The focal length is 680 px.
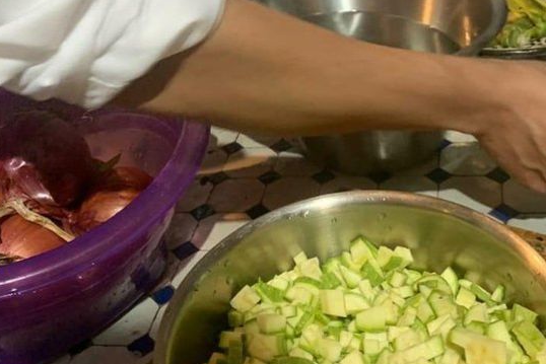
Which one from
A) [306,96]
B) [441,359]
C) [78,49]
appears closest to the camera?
[78,49]

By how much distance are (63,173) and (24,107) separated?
0.13 metres

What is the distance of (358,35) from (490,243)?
0.41m

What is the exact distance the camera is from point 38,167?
658mm

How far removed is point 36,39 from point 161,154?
395 millimetres

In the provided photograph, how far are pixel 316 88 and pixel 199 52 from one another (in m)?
0.10

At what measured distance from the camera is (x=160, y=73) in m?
0.42

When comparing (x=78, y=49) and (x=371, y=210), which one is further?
(x=371, y=210)

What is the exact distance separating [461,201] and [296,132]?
32 cm

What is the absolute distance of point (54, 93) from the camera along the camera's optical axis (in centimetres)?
38

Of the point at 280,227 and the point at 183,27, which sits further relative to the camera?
the point at 280,227

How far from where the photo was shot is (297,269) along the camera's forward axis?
0.67 m

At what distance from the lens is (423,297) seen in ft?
2.06

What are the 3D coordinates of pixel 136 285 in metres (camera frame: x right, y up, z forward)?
(-0.14, -0.10, 0.68)

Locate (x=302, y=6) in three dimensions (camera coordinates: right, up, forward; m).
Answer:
(0.04, 0.24, 0.94)

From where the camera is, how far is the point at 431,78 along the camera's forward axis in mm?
496

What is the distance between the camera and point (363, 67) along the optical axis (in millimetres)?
472

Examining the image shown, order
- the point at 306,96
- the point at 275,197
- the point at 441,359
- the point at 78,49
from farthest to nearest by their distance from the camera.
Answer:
the point at 275,197 > the point at 441,359 > the point at 306,96 > the point at 78,49

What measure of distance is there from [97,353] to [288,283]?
200mm

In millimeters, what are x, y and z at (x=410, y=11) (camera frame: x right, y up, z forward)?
(187, 232, 922)

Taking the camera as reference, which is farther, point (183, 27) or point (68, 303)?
point (68, 303)

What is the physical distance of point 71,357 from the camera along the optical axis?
67cm

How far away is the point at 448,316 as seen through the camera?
60cm
